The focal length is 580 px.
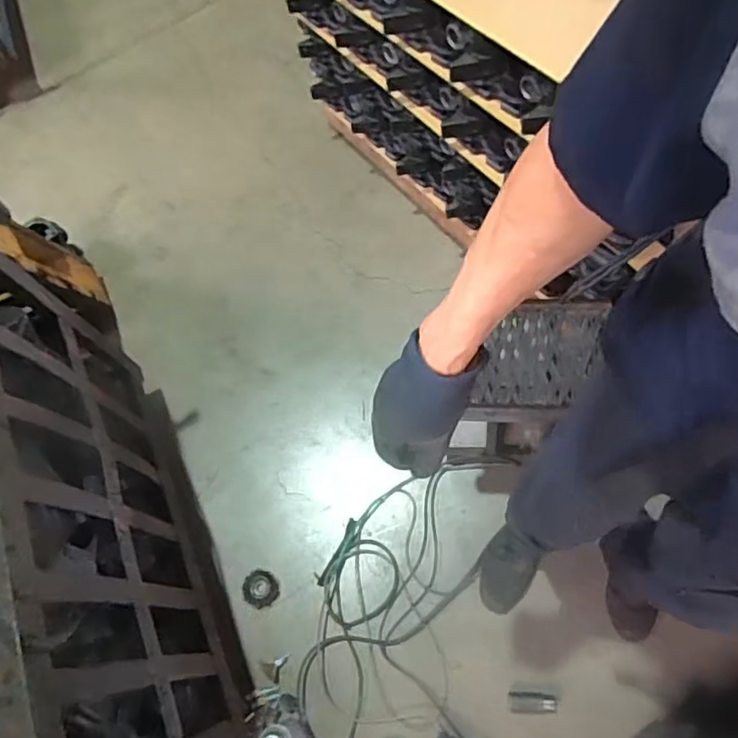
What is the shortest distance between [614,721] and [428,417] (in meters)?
0.942

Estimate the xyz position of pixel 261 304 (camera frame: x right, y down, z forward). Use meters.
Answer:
(-0.278, -0.167, 1.551)

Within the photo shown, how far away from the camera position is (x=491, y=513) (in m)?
1.268

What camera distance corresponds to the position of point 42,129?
199.1 centimetres

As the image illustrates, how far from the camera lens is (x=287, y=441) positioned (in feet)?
4.630

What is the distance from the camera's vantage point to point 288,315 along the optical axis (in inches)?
60.76

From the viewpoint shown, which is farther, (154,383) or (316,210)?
(316,210)

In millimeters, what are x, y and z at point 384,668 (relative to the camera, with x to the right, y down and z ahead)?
(32, 606, 1166)

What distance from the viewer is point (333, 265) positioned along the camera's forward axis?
5.190 ft

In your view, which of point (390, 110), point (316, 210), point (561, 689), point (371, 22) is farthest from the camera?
point (316, 210)

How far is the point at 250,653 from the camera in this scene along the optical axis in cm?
120.2

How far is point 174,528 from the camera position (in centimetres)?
117.9

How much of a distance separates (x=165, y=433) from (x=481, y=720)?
2.991 feet

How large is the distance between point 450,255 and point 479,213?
18.4 centimetres

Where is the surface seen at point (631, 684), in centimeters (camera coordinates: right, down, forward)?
(50.8, 61.2, 109.2)

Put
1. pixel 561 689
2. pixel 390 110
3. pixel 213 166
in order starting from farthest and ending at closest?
pixel 213 166 > pixel 390 110 > pixel 561 689

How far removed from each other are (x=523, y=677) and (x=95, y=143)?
2003 mm

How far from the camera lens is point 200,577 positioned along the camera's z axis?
1183 mm

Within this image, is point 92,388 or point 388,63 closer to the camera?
point 92,388

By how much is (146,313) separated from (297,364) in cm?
42.9

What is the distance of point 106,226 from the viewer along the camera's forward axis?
1810 millimetres

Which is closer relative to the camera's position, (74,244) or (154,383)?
(154,383)

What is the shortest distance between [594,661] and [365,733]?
468 millimetres
